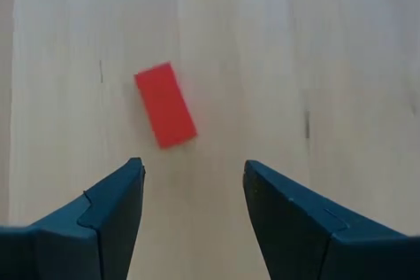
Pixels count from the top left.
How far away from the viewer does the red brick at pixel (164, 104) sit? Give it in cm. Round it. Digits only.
22
